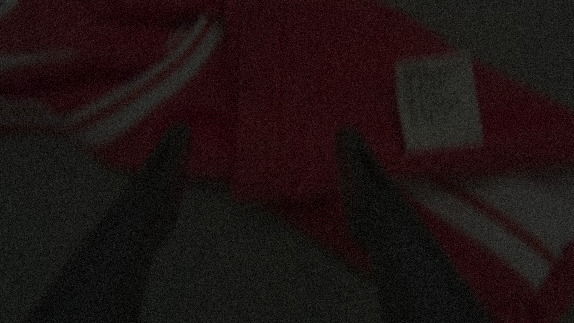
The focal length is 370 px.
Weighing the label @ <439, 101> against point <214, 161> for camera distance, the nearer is the label @ <439, 101>.
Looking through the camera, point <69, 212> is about sixteen centimetres away.
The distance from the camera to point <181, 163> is nine centimetres.
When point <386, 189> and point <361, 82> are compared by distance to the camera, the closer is point <386, 189>.
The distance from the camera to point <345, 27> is fourteen centimetres.
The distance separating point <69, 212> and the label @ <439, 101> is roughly fifteen centimetres.
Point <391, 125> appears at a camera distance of fourteen centimetres.
